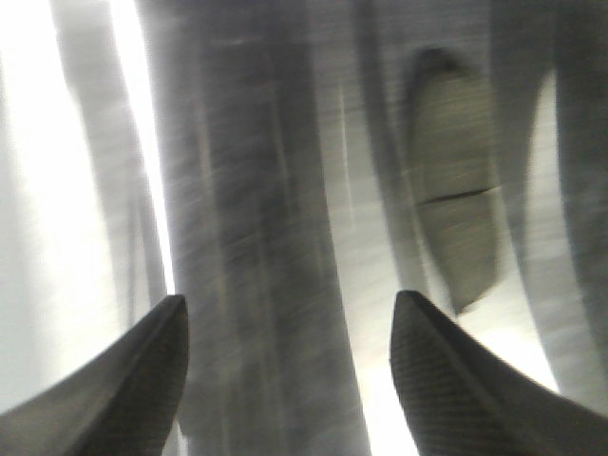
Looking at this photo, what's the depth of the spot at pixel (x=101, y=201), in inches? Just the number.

8.3

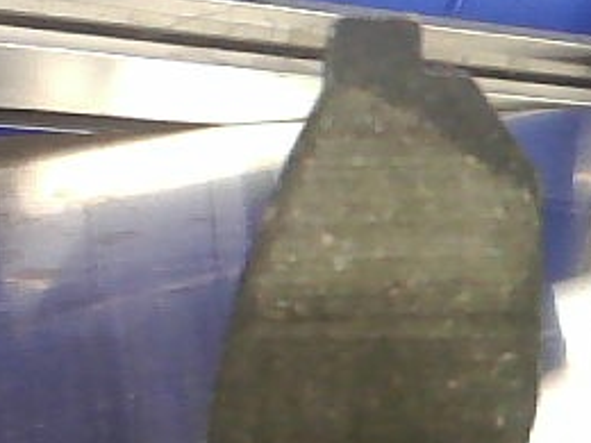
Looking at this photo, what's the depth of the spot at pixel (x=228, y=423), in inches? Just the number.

4.2

